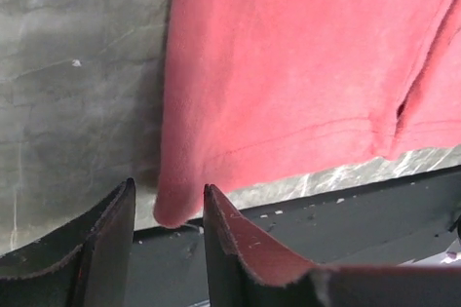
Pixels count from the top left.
- Gripper pointing at the red cloth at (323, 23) with under 32mm of offset from its axis? Return JSON.
- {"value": false}
- Along the viewing direction, how far away is the red cloth in millimeters? No need to be exact. Return JSON.
- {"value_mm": 145}
